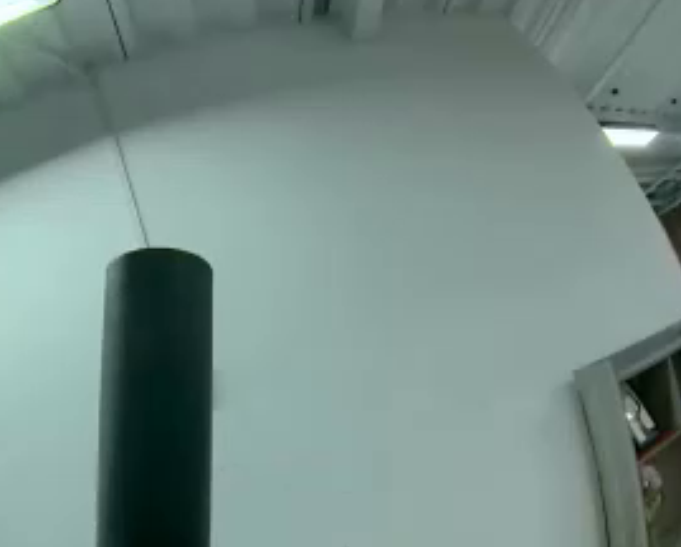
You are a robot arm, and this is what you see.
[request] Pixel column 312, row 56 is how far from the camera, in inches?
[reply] 57.8 inches
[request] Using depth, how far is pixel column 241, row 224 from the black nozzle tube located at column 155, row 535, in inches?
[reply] 41.8 inches
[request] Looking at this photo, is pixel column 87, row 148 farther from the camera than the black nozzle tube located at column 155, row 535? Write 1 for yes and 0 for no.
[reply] 1
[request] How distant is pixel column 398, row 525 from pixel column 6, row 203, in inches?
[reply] 58.9 inches
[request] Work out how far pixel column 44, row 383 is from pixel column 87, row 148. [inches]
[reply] 31.7 inches
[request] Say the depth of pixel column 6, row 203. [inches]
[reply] 36.9 inches
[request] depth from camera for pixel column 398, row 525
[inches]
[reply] 33.4 inches
